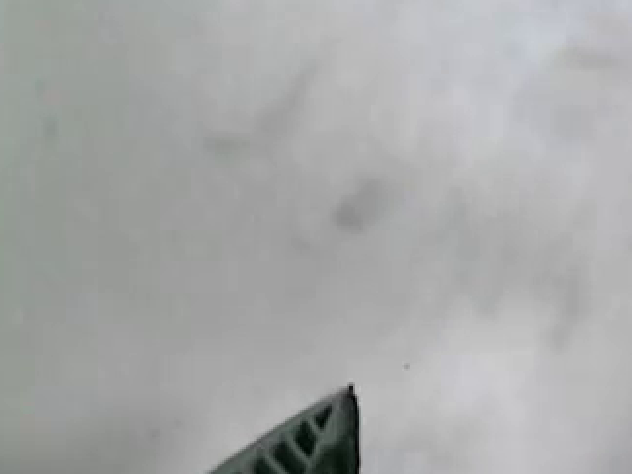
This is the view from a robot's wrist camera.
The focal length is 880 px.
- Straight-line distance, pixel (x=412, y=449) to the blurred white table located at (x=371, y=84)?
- about 2.4 inches
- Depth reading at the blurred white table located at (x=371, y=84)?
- about 5.8 inches
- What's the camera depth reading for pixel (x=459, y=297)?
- about 5.7 inches
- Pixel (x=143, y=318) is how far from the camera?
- about 6.0 inches
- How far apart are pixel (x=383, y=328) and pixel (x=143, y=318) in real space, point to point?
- about 1.6 inches
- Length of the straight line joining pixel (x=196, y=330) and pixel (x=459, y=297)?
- about 1.7 inches
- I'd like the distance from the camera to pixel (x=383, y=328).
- about 5.8 inches
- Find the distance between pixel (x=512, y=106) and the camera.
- about 5.7 inches
